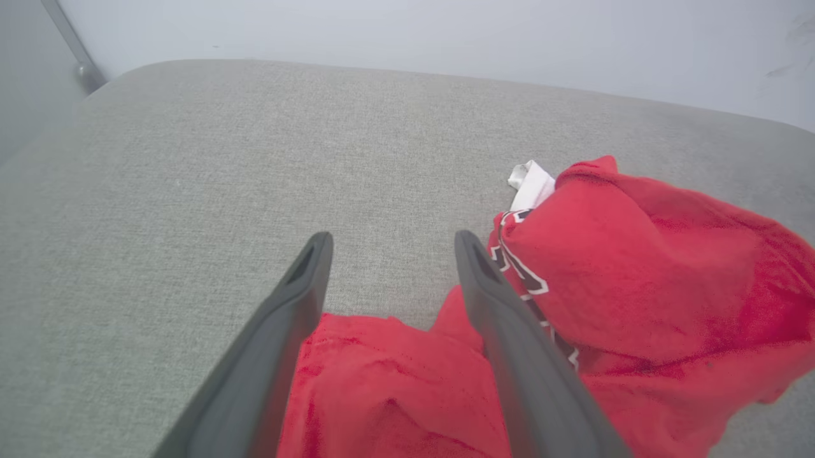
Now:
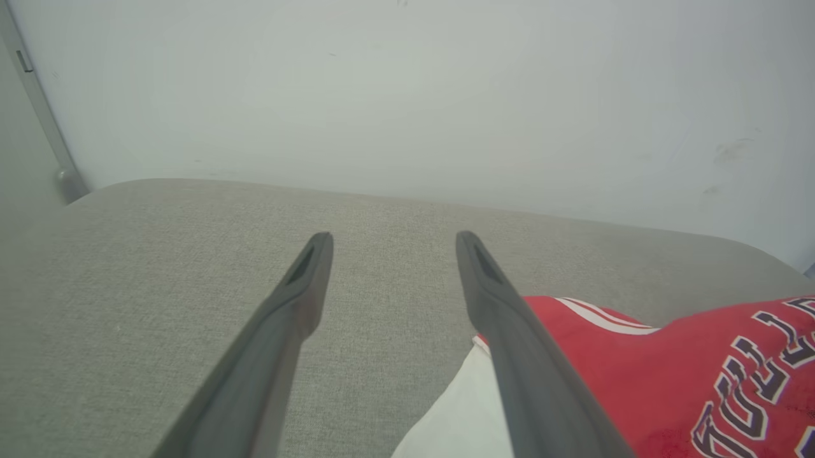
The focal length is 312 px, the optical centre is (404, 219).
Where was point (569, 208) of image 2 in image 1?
[614, 91]
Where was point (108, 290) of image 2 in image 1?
[160, 153]
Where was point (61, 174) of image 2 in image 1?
[81, 70]
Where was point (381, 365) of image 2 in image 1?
[432, 212]
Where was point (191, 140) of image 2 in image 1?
[204, 22]
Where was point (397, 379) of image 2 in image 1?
[448, 223]
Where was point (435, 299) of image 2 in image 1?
[481, 160]
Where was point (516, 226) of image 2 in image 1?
[561, 98]
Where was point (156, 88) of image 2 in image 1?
out of view
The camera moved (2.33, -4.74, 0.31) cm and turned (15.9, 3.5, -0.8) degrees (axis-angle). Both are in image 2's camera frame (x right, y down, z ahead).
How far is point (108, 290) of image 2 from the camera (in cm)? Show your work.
Same point in image 1: (160, 153)
Lens distortion: too large to triangulate
Depth by eye ≈ 25.3 cm
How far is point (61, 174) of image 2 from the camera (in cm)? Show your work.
Same point in image 1: (81, 70)
Lens distortion: too large to triangulate
Depth by eye ≈ 59.8 cm
